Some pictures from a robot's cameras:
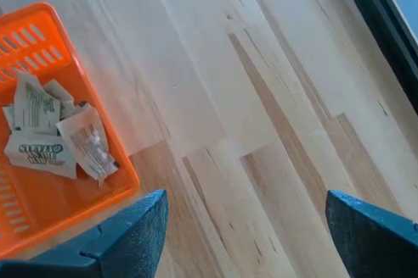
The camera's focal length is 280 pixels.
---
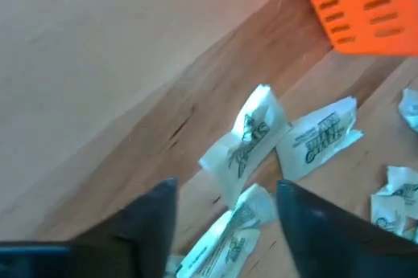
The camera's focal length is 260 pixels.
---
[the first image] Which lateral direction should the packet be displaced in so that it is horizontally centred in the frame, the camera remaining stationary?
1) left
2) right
2) right
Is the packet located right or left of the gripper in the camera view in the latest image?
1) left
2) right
2) right
